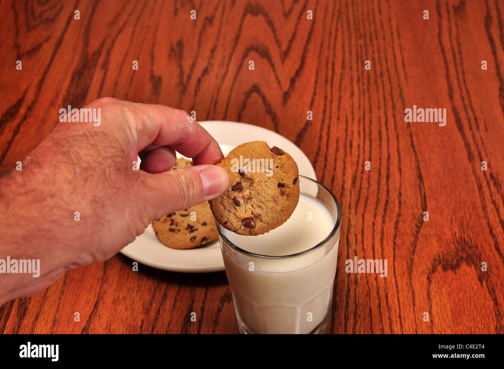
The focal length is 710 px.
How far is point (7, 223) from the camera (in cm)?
39.2
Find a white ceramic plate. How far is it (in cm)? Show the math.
Location: (211, 250)
Edge pixels: (159, 268), (270, 131)
Apparent size = √((270 − 159)² + (268 − 131)²) = 176 px
True size ≈ 13.7 cm
Distance from the camera = focal length × true size / apparent size = 710 × 13.7 / 176 = 55.3 cm
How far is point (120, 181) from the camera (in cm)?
41.7
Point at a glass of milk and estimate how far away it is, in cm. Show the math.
Location: (286, 268)
Edge pixels: (254, 333), (325, 187)
Apparent size = √((325 − 254)² + (333 − 187)²) = 162 px
True size ≈ 11.1 cm
Distance from the camera = focal length × true size / apparent size = 710 × 11.1 / 162 = 48.6 cm
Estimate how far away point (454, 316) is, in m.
0.516
